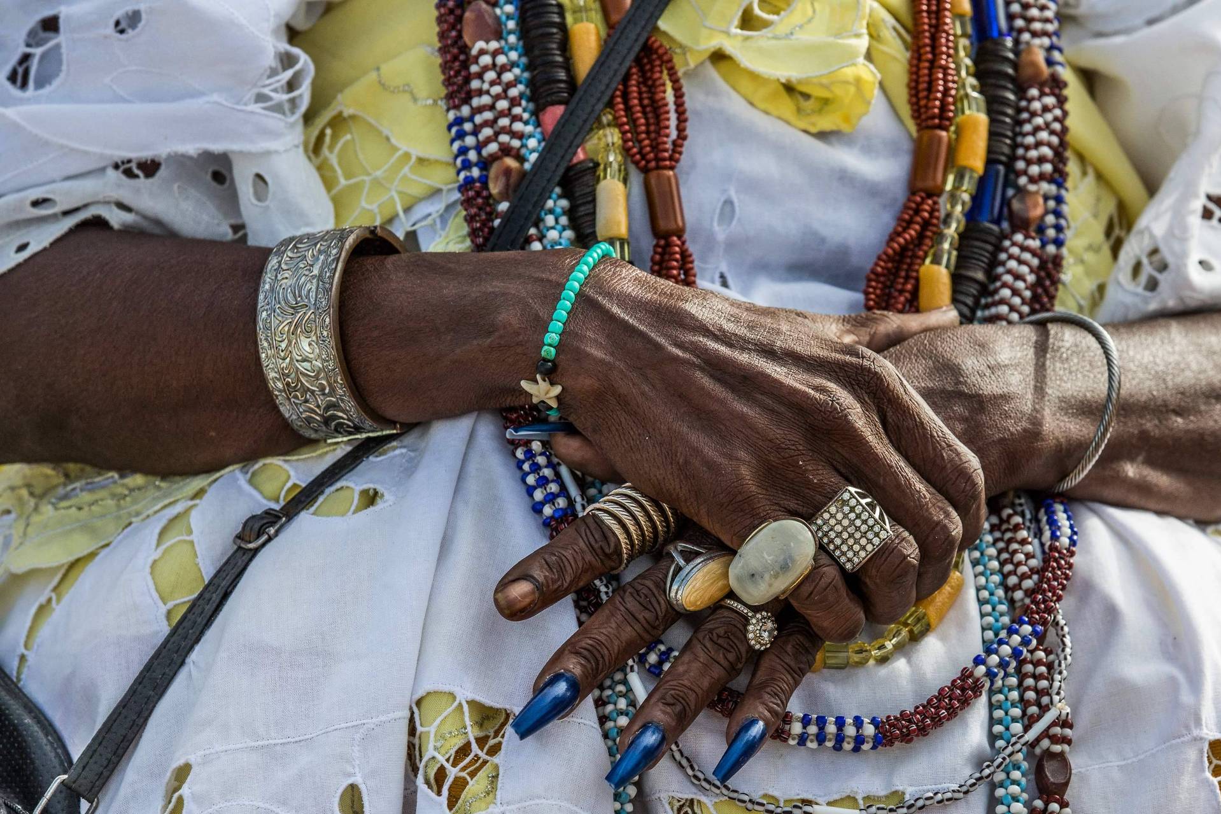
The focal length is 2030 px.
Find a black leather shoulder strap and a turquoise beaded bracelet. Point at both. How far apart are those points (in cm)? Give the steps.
Black leather shoulder strap: pixel (196, 628), depth ≈ 63.5 cm
Turquoise beaded bracelet: pixel (555, 331), depth ≈ 62.9 cm
Difference in the image plane ≈ 14.5 cm
Depth difference = 63.5 - 62.9 = 0.6 cm
Total distance = √(difference in the image plane² + depth difference²) = √(14.5² + 0.6²) = 14.5 cm
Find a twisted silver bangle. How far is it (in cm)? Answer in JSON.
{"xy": [1106, 397], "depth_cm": 69.1}
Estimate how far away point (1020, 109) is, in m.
0.737
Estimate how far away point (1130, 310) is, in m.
0.748
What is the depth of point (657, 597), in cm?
62.3
